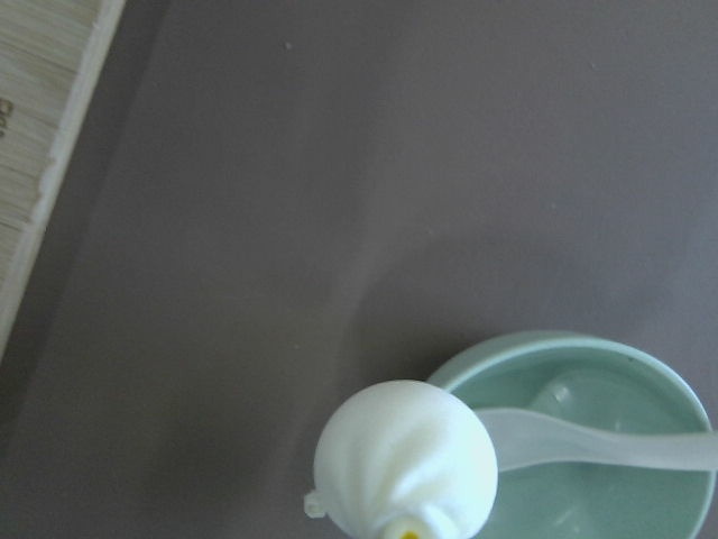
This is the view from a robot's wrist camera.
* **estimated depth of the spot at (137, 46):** 203 mm
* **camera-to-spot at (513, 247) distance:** 232 mm
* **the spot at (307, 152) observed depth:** 217 mm
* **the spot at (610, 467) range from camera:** 222 mm
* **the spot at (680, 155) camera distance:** 228 mm
